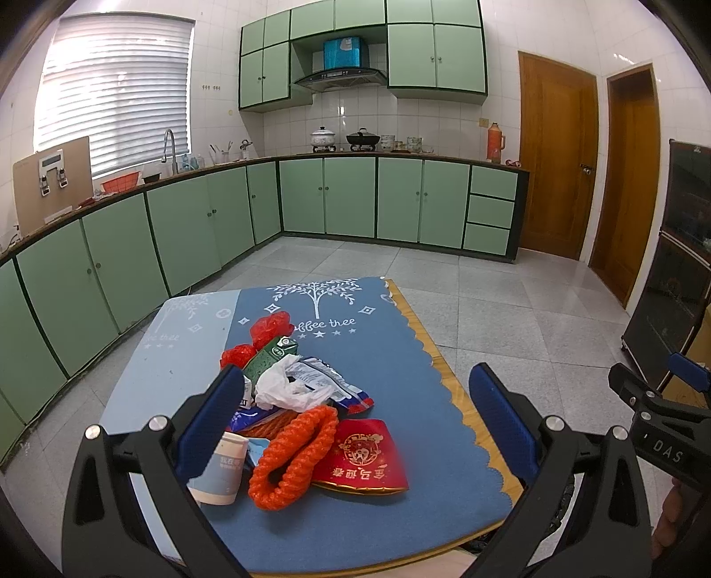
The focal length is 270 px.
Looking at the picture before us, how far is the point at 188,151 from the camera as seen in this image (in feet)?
5.876

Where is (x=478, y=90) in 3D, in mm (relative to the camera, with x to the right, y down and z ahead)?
(918, -1542, 1517)

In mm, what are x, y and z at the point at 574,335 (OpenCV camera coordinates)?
(1225, 249, 1177)

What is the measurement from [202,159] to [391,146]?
1.662 metres

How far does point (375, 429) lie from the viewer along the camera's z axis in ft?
0.842

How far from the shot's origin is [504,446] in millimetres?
73

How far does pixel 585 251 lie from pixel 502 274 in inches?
53.12

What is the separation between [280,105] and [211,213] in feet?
5.030

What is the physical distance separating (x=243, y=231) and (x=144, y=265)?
92.6cm

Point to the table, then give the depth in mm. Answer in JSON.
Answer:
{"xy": [445, 445], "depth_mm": 275}

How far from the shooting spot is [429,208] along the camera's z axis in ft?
6.652

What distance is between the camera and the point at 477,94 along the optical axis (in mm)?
1548

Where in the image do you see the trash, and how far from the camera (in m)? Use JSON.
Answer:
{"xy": [307, 414], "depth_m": 0.234}

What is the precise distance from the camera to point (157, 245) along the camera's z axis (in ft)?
4.186

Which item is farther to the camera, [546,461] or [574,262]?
[574,262]

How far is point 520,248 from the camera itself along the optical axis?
236.7 centimetres

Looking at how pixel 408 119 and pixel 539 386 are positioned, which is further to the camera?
pixel 408 119

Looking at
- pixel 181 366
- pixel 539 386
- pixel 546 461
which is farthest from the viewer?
pixel 539 386

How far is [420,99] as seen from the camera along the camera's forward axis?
205.3cm
